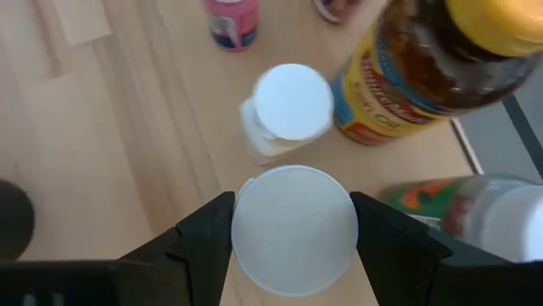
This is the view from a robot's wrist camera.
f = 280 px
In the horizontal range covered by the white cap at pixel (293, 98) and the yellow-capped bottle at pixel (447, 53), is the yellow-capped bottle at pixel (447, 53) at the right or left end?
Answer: right
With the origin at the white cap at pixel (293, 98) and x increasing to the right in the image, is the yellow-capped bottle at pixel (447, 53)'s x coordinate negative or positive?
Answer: positive
